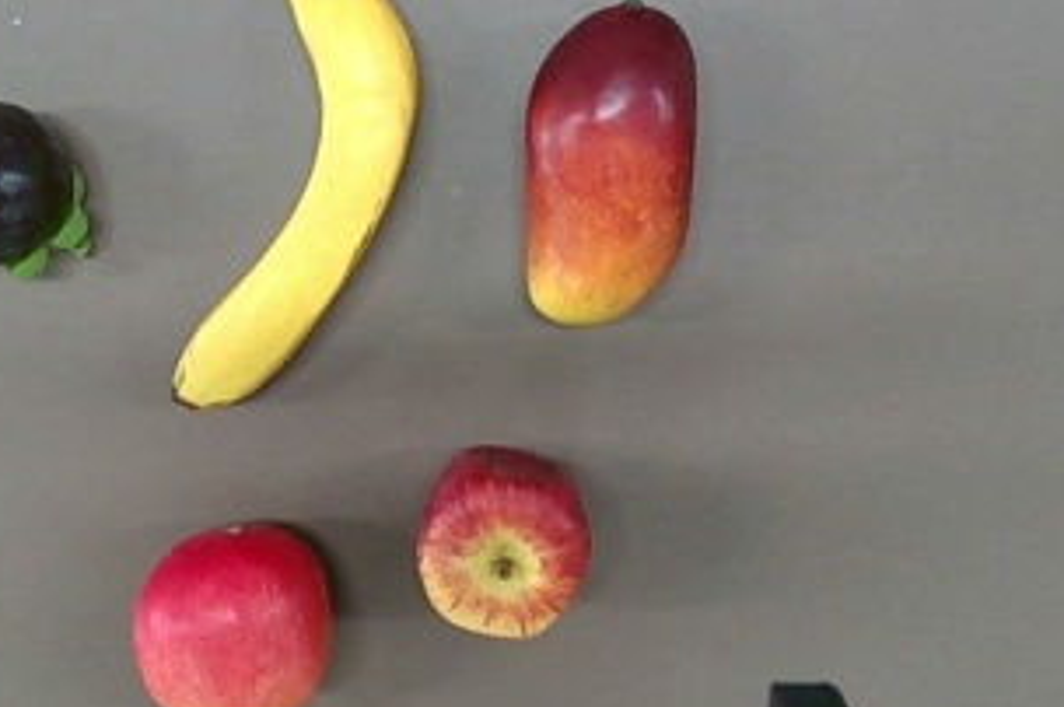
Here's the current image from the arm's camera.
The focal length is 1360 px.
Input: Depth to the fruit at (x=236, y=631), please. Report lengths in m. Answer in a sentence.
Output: The distance between the lens and the fruit at (x=236, y=631) is 0.506 m.
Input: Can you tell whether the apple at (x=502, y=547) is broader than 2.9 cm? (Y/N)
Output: Y.
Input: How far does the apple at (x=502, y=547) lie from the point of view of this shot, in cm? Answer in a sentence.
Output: In camera coordinates, the apple at (x=502, y=547) has a depth of 50.4 cm.
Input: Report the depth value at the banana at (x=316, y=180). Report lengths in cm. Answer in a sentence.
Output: The camera is separated from the banana at (x=316, y=180) by 51.4 cm.
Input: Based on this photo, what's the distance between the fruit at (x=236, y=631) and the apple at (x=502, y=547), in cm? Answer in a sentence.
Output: The fruit at (x=236, y=631) and the apple at (x=502, y=547) are 10.4 cm apart.
